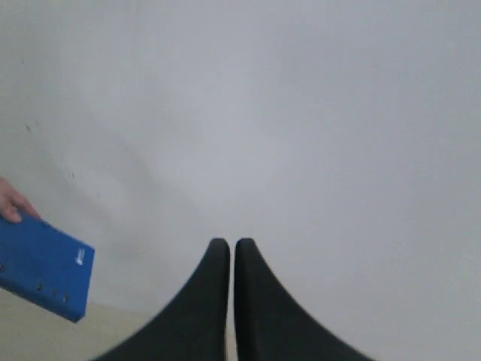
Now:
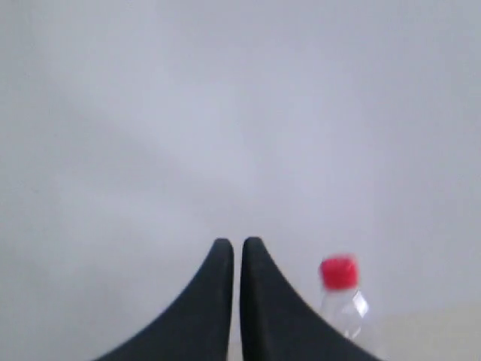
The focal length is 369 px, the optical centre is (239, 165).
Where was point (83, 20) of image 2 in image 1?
[183, 53]
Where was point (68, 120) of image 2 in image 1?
[146, 131]
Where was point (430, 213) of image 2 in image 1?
[420, 312]
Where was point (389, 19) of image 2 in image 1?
[457, 153]
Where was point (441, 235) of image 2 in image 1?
[421, 331]
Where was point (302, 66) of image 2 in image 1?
[361, 162]
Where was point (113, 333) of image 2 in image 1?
[137, 298]
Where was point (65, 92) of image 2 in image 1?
[150, 107]
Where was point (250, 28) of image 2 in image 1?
[328, 114]
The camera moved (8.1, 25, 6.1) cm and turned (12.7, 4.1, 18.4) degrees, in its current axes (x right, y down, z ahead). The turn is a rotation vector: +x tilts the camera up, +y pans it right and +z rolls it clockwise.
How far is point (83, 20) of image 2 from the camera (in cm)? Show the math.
In image 1: (183, 53)
Lens distortion: small
Without the rotation = (183, 53) rotated by (-12.7, -4.1, -18.4) degrees = (139, 162)
Shift in y = 162 - 20 = 142 px
Pixels from centre = 162 - 165 = -3 px
Depth = (focal length * move down - pixels from centre * move ahead) / shift = (369 * 25 - (-3) * 6.1) / 142 = (9225 - (-18.3)) / 142 = 9243.3 / 142 = 65.1 cm
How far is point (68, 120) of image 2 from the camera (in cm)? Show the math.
In image 1: (146, 131)
Lens distortion: small
Without the rotation = (146, 131) rotated by (-12.7, -4.1, -18.4) degrees = (123, 249)
Shift in y = 249 - 120 = 129 px
Pixels from centre = 249 - 165 = 84 px
Depth = (focal length * move down - pixels from centre * move ahead) / shift = (369 * 25 - 84 * 6.1) / 129 = (9225 - 512.4) / 129 = 8712.6 / 129 = 67.5 cm
